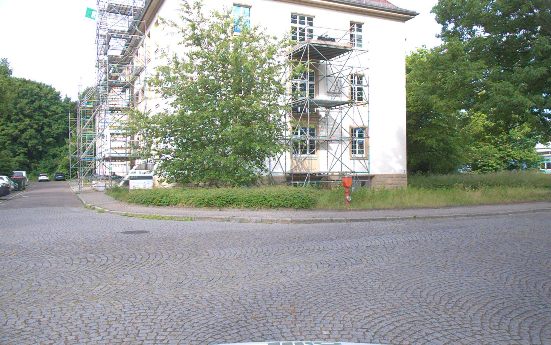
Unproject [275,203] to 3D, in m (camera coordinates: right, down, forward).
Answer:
(-0.17, 1.18, 17.18)

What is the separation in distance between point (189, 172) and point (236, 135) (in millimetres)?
3270

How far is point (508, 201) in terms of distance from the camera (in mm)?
19243

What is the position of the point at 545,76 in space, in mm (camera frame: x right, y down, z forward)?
(12813, -4265, 22381)

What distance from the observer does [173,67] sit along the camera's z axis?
23.5 meters

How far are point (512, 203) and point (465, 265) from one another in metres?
13.5

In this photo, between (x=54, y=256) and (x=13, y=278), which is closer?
(x=13, y=278)

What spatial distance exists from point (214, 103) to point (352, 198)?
8.64 metres

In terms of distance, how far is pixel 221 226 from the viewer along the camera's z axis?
13.6m

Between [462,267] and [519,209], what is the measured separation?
37.6 ft

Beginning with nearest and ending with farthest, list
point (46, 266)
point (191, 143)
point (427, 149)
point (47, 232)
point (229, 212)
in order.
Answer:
point (46, 266), point (47, 232), point (229, 212), point (191, 143), point (427, 149)

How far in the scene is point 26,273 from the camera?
692cm

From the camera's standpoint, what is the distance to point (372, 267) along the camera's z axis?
23.4 feet

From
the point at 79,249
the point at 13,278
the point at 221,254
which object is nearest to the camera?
the point at 13,278

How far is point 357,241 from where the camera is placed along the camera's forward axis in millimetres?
9763

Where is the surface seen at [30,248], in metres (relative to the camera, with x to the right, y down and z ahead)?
(-4.94, 1.48, 9.16)

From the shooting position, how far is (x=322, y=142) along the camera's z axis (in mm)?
30677

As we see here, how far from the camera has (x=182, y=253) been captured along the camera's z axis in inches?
336

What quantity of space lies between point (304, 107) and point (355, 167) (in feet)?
24.1

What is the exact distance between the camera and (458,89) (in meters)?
24.6

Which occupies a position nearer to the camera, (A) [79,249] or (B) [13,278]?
(B) [13,278]

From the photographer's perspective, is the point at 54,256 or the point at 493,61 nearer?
the point at 54,256

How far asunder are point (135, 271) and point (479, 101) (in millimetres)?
18034
